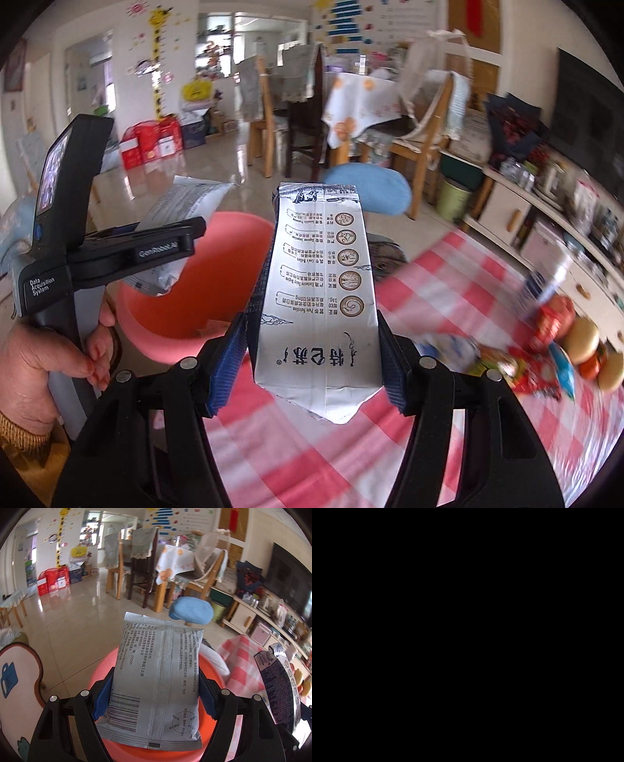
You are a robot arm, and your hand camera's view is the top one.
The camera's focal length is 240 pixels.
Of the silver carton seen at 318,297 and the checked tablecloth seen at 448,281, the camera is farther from the checked tablecloth.
